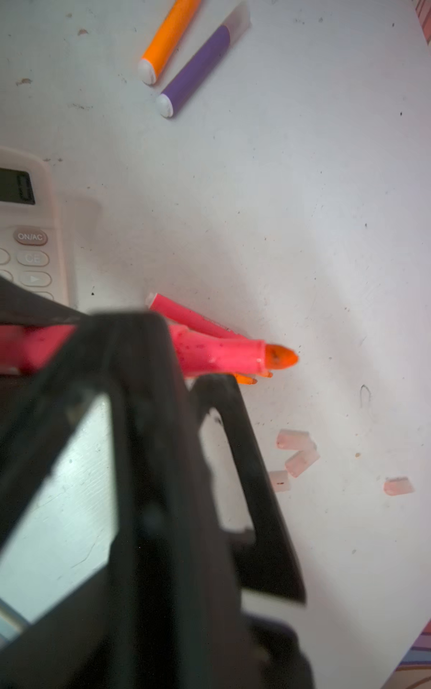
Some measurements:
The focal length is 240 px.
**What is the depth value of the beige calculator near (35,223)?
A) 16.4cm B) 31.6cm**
A

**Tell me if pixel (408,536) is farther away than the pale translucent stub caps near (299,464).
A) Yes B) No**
A

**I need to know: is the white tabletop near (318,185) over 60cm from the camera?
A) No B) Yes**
A

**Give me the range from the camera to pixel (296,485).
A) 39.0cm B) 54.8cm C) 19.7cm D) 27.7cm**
D

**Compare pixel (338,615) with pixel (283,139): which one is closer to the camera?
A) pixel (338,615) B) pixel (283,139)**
B

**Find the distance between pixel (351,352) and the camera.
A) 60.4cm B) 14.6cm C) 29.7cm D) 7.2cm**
C

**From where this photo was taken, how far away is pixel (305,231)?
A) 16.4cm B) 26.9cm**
B

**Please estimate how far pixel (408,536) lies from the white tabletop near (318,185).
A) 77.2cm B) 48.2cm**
B

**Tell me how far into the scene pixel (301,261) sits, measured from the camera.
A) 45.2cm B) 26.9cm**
B

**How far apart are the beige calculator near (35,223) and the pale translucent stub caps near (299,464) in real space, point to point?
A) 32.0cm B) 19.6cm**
A

